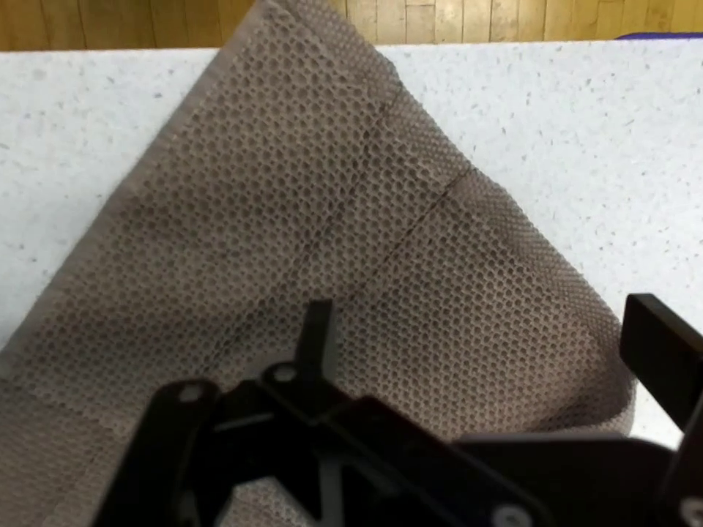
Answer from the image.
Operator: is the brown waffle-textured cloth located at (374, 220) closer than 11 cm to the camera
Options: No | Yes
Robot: No
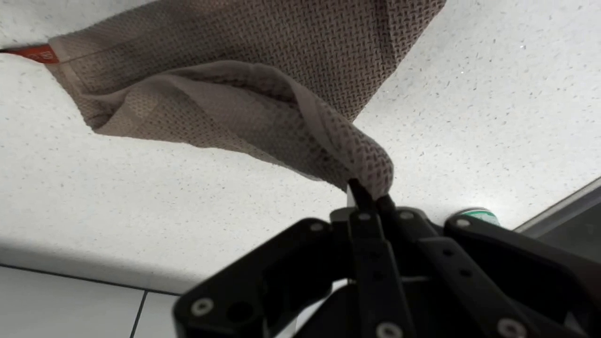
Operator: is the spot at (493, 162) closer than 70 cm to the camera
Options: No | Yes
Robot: Yes
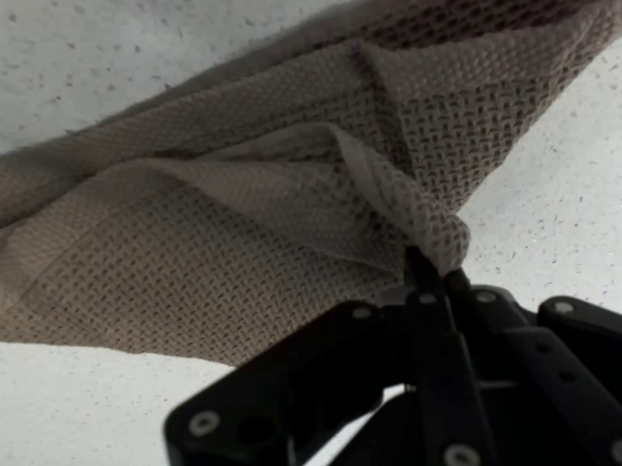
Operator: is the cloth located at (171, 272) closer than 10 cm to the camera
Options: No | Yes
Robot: No
